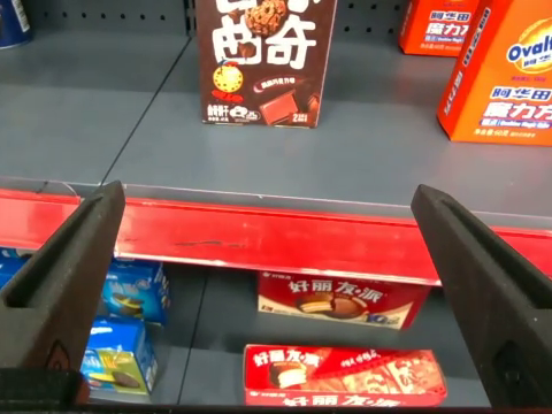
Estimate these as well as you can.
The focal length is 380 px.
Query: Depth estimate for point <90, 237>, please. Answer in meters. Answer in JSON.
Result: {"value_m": 0.092}
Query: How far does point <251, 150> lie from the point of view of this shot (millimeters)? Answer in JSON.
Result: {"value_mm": 279}
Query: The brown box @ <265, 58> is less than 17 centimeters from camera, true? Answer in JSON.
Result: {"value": false}
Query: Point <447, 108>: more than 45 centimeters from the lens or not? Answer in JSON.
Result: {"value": false}
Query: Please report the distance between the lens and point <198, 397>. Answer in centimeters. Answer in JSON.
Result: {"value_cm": 54.3}
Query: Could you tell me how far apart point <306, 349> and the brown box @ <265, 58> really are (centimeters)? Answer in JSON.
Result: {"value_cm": 38.3}
